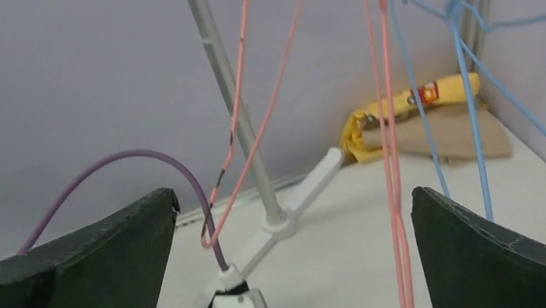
What's the distance to the point at column 108, row 71 from the camera position, in mm?
About 625 mm.

what is distance between the point at column 411, row 72 and the point at column 528, row 177
In mm, please.
My estimate is 270 mm.

Please determine how far apart the point at column 143, row 156 and the point at column 310, row 180 are. In mm, please.
I'd say 296 mm.

which is deeper the point at column 411, row 72 or the point at column 359, row 259
That's the point at column 411, row 72.

what depth is the point at column 528, row 177 at
In mm, please.
679 mm or so.

Judging from the image, how far is the point at column 359, row 259 from the point at column 348, row 254, in mm?
Just about 19 mm.

How far away does the point at column 348, row 254 sit from the point where this was shot, in mm?
Looks like 661 mm.

Depth estimate for the point at column 310, row 180, please. In mm, please.
About 756 mm.

